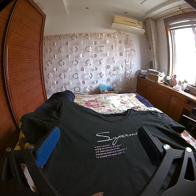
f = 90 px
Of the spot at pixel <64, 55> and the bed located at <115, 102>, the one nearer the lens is the bed located at <115, 102>.
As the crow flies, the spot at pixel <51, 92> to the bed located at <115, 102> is 5.0ft.
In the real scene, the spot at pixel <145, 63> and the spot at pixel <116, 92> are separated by 3.6ft, point to point.
